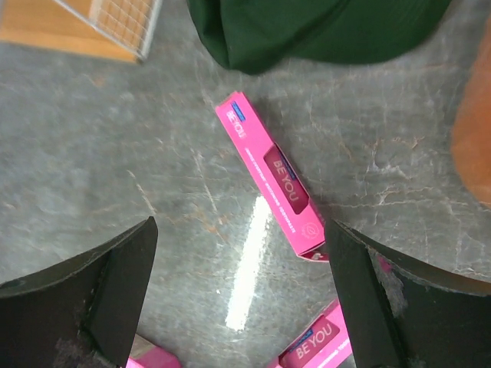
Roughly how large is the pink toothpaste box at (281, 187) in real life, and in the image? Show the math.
Real span ~ 17.5 cm
Opposite edges: (230, 96), (323, 261)
Apparent span = sqrt((323 - 230)**2 + (261 - 96)**2) = 189 px
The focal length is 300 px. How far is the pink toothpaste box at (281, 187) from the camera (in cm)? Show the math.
Distance from the camera = focal length * real span / apparent span = 300 * 17.5 / 189 = 27.8 cm
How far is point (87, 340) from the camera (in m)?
0.083
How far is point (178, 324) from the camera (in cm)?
34.2
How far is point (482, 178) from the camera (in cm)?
18.9
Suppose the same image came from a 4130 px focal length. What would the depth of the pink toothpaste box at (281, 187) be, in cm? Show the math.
Distance from the camera = focal length * real span / apparent span = 4130 * 17.5 / 189 = 382.4 cm
